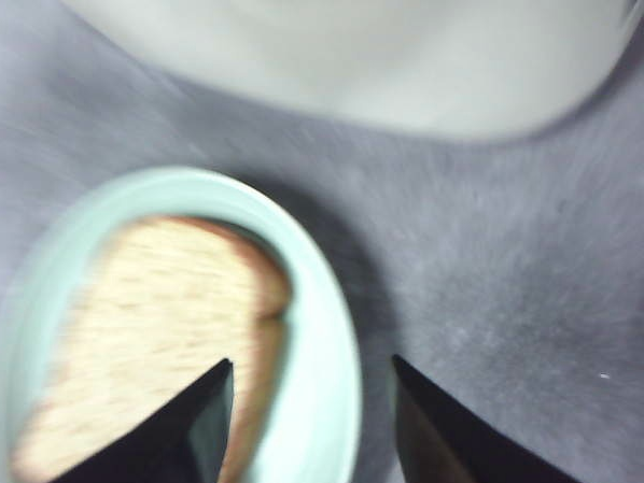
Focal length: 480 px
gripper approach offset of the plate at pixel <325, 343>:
72 mm
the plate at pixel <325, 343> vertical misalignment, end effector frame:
down 35 mm
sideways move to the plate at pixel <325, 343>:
right 7 mm
